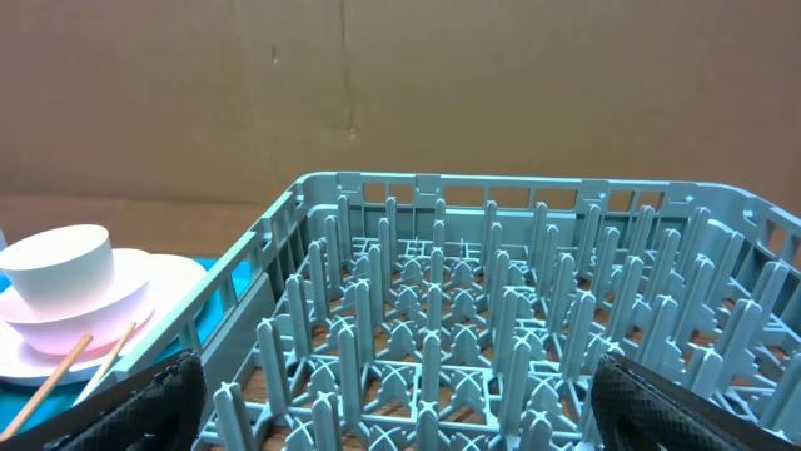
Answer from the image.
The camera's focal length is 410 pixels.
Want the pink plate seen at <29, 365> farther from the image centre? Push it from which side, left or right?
Right
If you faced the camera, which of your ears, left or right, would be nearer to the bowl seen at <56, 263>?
Right
